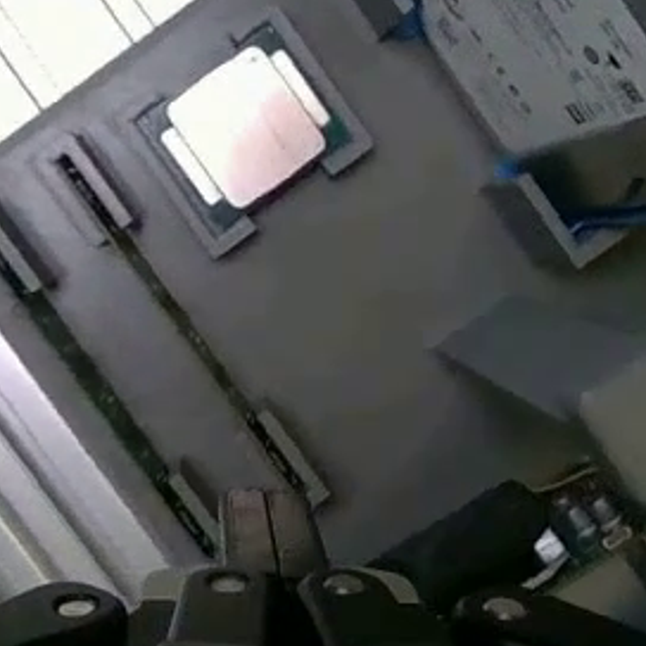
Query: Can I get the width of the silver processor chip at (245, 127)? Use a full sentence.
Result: The width across the silver processor chip at (245, 127) works out to 5.0 centimeters.
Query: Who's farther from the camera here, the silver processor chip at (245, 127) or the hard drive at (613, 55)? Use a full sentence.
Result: Between the hard drive at (613, 55) and the silver processor chip at (245, 127), the one that lies farther from the camera is the silver processor chip.
